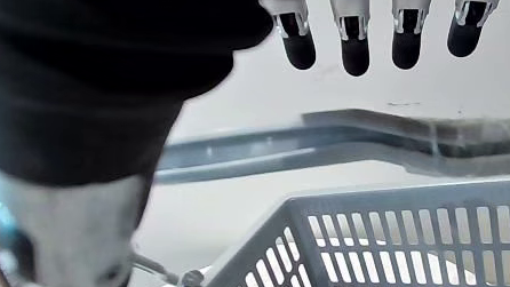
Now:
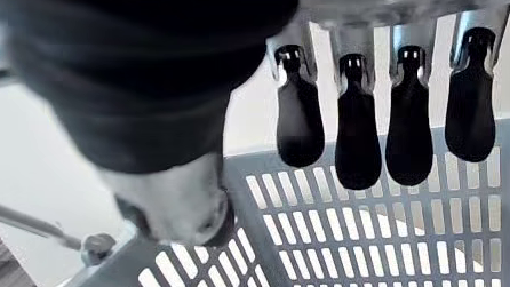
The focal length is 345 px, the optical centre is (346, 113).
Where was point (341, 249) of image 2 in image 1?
out of view
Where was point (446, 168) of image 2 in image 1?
[498, 221]
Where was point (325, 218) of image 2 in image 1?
[378, 260]
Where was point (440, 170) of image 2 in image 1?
[492, 223]
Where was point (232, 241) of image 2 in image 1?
[293, 277]
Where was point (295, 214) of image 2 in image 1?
[351, 254]
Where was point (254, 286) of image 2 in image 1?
out of view
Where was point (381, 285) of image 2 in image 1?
out of view
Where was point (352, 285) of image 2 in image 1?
out of view
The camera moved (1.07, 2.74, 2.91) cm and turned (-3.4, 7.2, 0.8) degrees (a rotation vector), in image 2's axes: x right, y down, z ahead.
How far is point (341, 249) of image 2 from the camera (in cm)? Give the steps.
In image 1: out of view, so can't triangulate
Estimated depth ≈ 33.1 cm
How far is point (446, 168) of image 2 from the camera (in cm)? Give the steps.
In image 1: (498, 221)
Lens distortion: small
With the camera's turn undone = (498, 221) rotated by (3.4, -7.2, -0.8) degrees = (448, 193)
Disparity in y = 193 − 168 = 25 px
Pixels from centre = 193 − 113 = 80 px
Depth = (focal length × move down − pixels from centre × move ahead) ÷ disparity = (345 × 2.74 − 80 × 2.91) ÷ 25 = (945.3 − 232.8) ÷ 25 = 712.5 ÷ 25 = 28.5 cm
